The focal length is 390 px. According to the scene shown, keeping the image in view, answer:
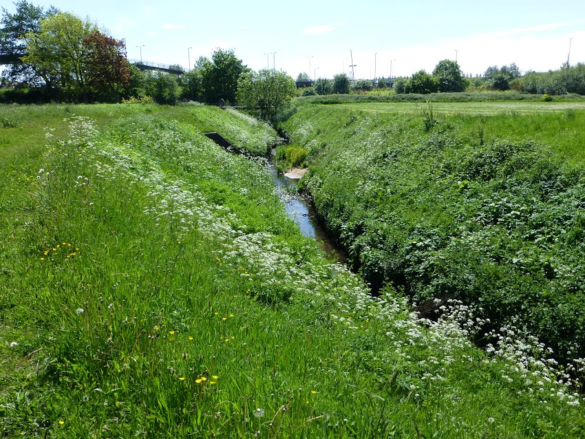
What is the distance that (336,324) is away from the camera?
652 cm

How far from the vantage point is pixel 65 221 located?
6.42 metres

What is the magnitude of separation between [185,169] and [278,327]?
12.8 m

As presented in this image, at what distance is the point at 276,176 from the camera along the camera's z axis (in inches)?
1056

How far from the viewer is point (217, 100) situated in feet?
217

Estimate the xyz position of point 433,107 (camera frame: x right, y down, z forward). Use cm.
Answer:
(1141, -911, 3237)

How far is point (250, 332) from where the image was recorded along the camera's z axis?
15.7 ft

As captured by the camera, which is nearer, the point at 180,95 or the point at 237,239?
the point at 237,239

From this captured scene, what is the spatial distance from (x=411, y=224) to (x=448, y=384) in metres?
8.08

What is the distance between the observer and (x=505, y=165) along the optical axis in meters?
14.6

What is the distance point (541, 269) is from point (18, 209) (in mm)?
11946

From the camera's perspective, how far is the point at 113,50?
50.3 meters

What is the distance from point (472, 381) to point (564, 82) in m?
67.6

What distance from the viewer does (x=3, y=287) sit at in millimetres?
5018

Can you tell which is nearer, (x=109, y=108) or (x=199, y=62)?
(x=109, y=108)

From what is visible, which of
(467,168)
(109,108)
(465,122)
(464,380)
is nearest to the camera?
(464,380)

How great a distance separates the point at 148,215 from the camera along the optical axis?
828cm

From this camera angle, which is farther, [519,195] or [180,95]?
[180,95]

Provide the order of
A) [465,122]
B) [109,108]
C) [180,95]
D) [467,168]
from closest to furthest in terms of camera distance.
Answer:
[467,168], [465,122], [109,108], [180,95]

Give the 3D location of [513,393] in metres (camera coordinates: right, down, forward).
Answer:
(3.41, 2.69, 6.24)

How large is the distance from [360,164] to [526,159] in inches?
315

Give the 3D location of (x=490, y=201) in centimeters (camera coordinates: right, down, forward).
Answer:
(644, -57, 1307)

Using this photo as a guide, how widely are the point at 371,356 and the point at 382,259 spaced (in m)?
6.72
